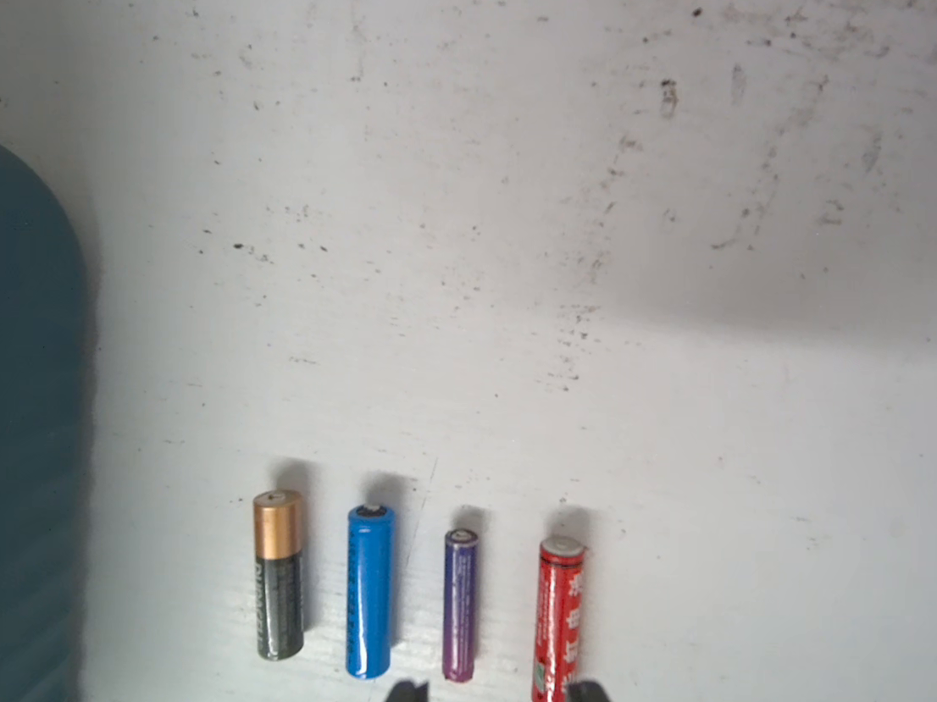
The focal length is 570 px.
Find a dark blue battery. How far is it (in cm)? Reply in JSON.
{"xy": [370, 573], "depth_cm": 16.9}
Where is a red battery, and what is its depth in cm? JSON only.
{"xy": [562, 555], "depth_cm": 16.2}
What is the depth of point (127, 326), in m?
0.177
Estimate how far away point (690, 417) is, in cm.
16.3
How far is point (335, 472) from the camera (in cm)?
17.7
